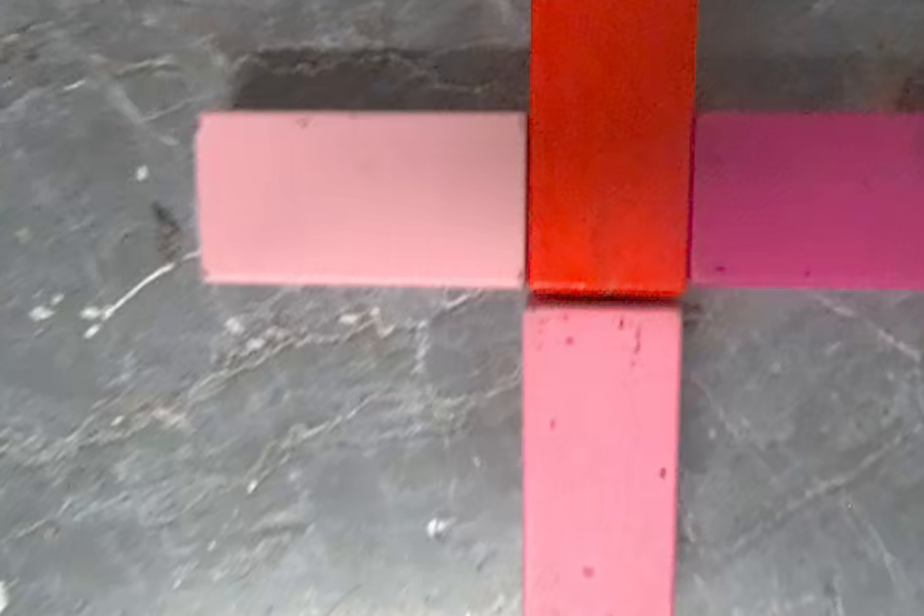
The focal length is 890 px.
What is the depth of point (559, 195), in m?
0.158
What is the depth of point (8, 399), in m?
0.185
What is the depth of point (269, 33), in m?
0.172
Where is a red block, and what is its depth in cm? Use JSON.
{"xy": [610, 118], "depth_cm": 15.5}
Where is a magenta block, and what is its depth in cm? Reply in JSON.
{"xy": [873, 203], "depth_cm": 15.5}
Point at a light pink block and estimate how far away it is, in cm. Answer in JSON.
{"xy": [361, 203], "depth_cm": 16.0}
